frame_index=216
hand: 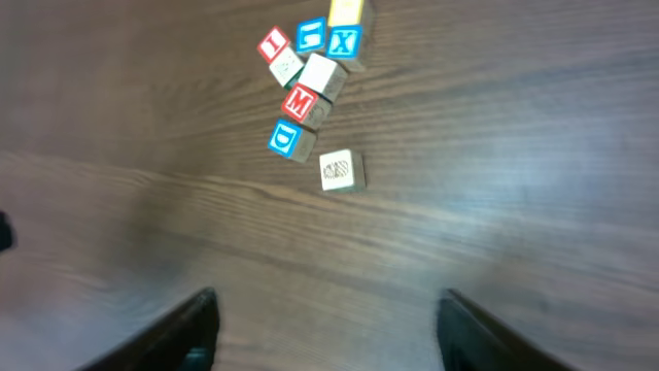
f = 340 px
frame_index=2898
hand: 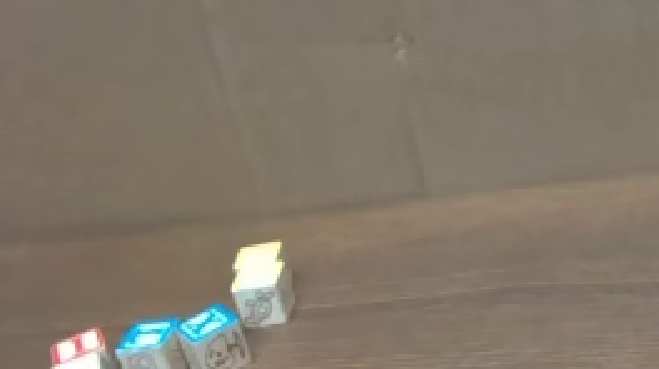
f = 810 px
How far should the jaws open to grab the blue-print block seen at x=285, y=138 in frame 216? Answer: 1.6 inches
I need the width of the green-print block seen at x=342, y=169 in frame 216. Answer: 1.5 inches
